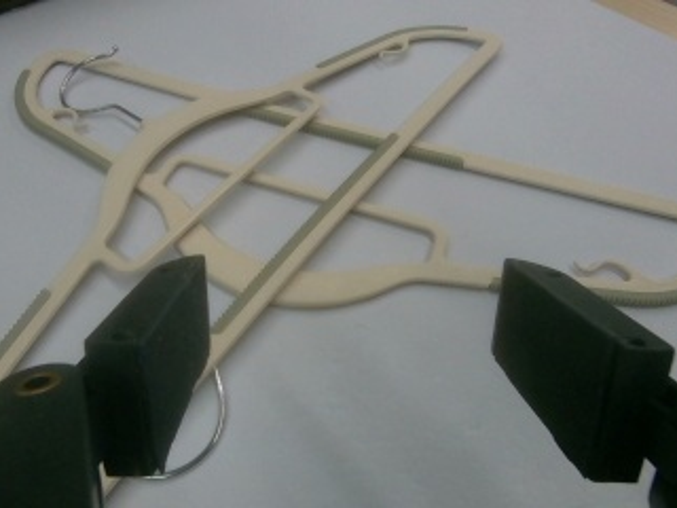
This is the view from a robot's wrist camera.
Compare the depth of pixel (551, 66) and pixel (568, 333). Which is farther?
Pixel (551, 66) is the farther one.
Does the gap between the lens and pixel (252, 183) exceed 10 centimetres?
Yes.
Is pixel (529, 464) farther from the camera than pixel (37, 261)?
No.
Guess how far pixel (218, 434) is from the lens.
Its depth is about 17.3 centimetres.
